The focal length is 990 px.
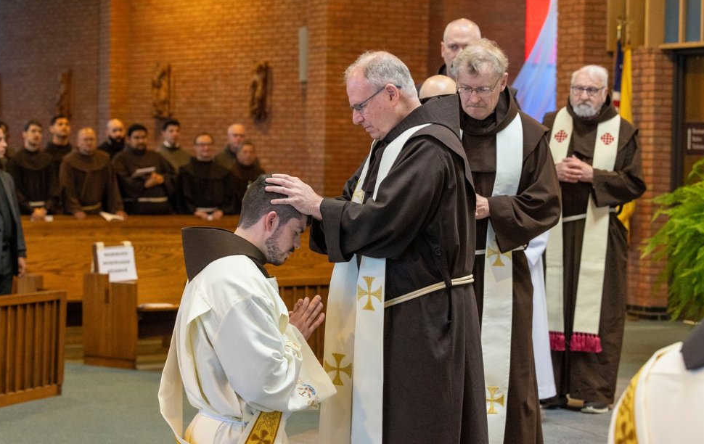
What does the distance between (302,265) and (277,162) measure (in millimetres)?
5128

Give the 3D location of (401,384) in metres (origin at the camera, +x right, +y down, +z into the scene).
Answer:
(0.16, 0.52, 3.14)

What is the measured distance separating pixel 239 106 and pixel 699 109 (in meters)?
6.82

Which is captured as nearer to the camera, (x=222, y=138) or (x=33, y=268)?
(x=33, y=268)

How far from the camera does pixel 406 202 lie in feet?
9.91

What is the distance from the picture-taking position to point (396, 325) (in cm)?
316

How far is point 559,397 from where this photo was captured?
6.03 metres

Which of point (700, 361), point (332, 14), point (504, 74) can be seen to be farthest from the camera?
point (332, 14)

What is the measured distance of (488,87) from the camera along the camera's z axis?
4175 mm

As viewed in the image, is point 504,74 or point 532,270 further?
point 532,270

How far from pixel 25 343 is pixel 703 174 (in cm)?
534

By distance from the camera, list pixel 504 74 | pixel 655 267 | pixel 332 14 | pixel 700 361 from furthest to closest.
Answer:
pixel 332 14, pixel 655 267, pixel 504 74, pixel 700 361

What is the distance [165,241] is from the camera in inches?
329

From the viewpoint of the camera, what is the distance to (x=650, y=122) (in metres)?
9.91

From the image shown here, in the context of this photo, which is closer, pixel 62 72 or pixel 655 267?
pixel 655 267

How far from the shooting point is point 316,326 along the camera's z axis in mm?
3183

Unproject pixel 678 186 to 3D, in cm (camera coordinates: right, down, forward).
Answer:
(328, -36, 1003)

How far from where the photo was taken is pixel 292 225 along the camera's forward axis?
2.99m

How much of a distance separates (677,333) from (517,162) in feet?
18.4

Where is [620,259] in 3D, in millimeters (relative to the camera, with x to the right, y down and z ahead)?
(1637, 228, 6057)

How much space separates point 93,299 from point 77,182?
3.23 metres

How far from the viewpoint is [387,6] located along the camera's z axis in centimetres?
1285

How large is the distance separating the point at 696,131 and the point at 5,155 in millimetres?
7713
